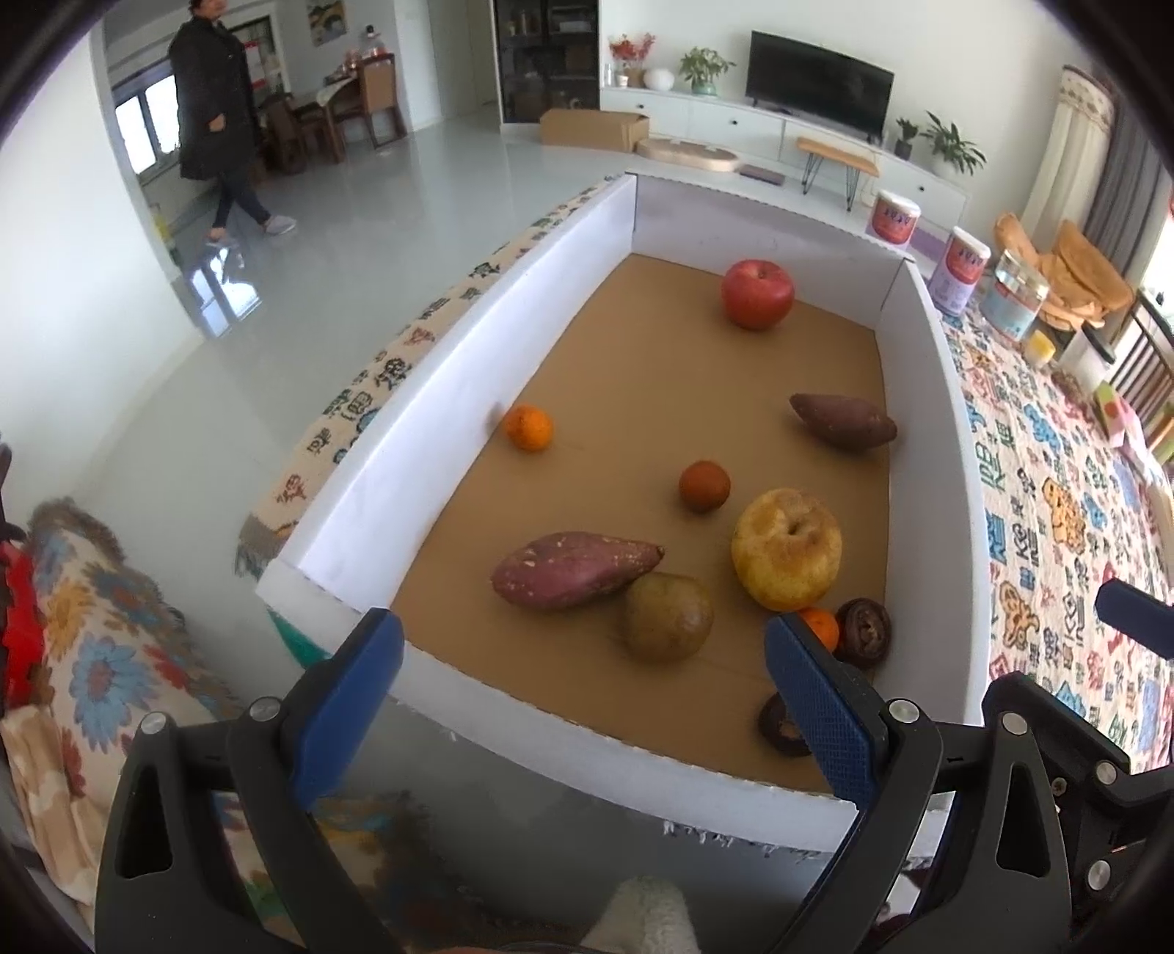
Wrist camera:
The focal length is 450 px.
For this image, determine the depth of the green-brown round fruit at pixel (666, 624). Answer in centimeters. 21.1 cm.
Does the red apple or the dark wrinkled fruit at pixel (866, 627) sit farther from the camera? The red apple.
Confirm or deny: the green-brown round fruit at pixel (666, 624) is wider than 8 cm. Write 1 for yes and 0 for no. 0
